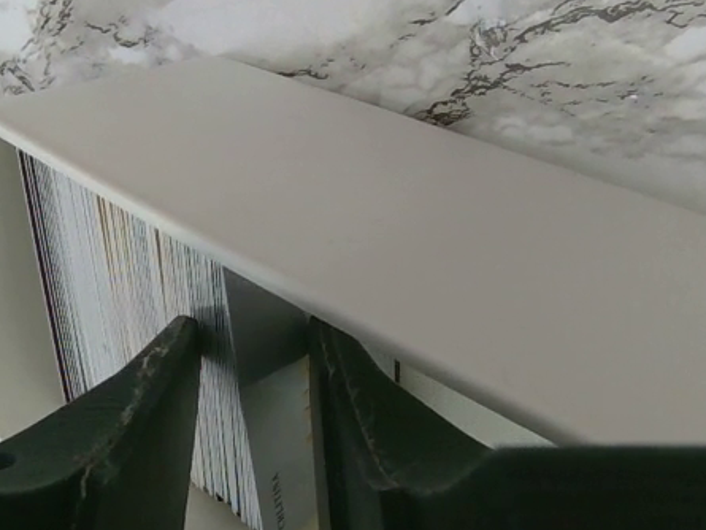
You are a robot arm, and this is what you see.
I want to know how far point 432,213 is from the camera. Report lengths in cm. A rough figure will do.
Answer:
12
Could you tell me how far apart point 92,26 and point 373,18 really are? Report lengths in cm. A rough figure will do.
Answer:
11
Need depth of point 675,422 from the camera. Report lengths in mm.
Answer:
87
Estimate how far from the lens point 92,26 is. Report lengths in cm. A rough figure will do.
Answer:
22
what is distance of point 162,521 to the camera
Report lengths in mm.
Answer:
94
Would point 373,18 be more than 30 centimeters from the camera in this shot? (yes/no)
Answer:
No
